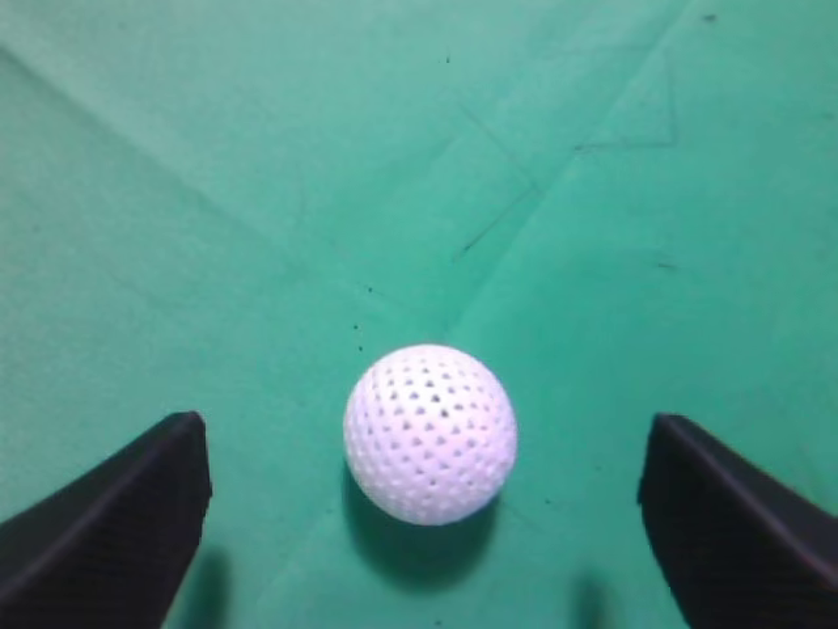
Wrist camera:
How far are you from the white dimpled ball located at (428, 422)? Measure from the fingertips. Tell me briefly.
Close to 0.5 inches.

